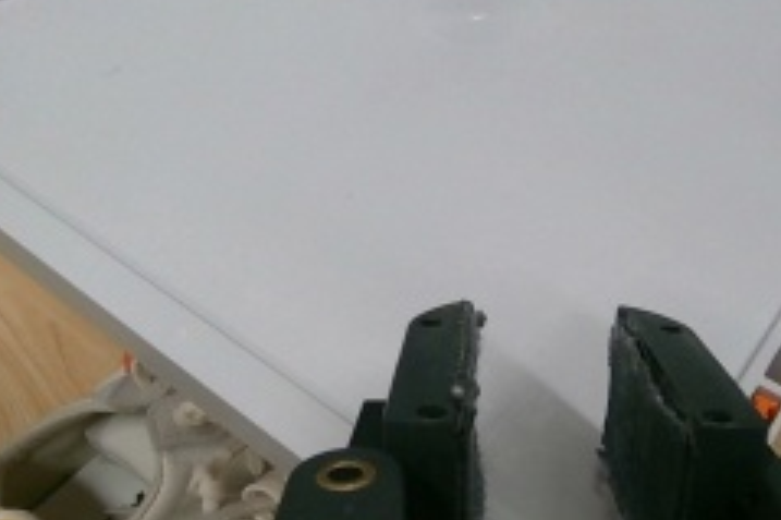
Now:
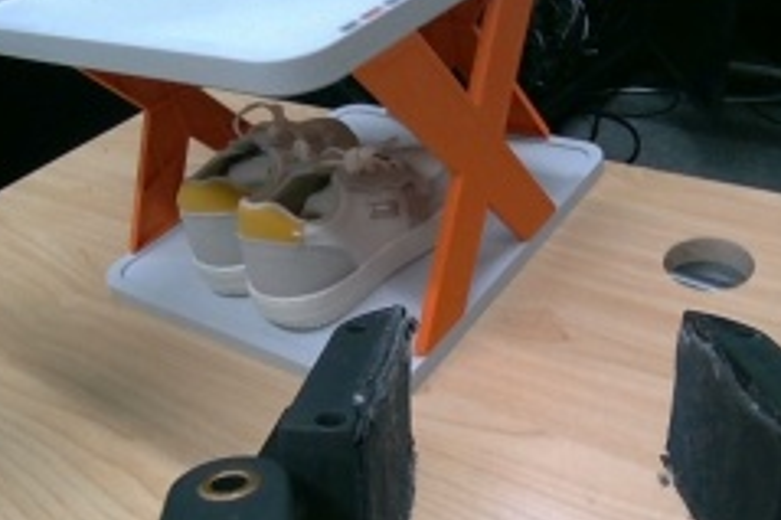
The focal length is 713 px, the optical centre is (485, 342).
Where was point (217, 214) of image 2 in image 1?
hidden
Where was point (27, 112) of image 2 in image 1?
out of view
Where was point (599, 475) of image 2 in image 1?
out of view
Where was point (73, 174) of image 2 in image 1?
hidden
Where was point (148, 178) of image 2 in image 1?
hidden
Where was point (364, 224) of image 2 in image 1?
hidden
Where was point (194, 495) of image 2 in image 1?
on the gripper
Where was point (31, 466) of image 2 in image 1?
out of view
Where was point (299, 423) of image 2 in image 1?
on the gripper
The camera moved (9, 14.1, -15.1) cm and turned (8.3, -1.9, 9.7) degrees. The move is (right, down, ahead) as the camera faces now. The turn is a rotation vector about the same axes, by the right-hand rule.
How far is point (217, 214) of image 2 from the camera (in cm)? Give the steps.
Match in image 1: hidden, so can't triangulate
Depth by eye: about 38.6 cm
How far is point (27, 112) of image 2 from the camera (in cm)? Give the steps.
Match in image 1: out of view, so can't triangulate
Depth by eye: about 92.4 cm
